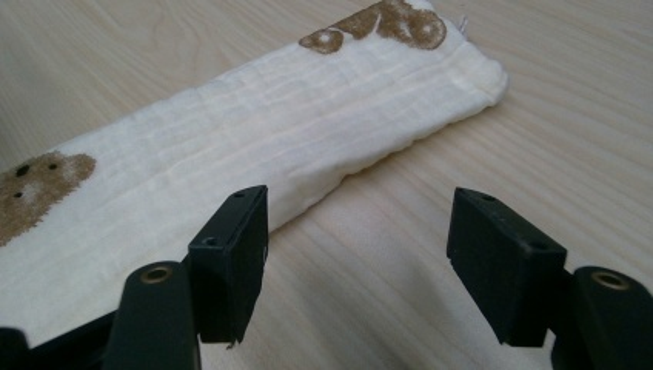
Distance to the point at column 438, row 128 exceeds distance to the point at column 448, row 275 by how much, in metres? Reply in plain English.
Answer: Depth difference is 0.033 m.
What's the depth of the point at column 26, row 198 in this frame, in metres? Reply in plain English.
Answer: Close to 0.135 m.
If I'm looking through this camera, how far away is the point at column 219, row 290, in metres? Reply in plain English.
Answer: The point at column 219, row 290 sits about 0.064 m away.
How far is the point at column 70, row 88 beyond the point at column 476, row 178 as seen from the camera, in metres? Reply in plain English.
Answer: Looks like 0.035 m.
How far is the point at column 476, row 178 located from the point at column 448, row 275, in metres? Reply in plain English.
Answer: approx 0.045 m
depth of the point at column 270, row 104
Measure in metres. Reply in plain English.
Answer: It's roughly 0.153 m from the lens.
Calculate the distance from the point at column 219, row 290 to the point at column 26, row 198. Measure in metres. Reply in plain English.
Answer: Around 0.124 m, point to point.
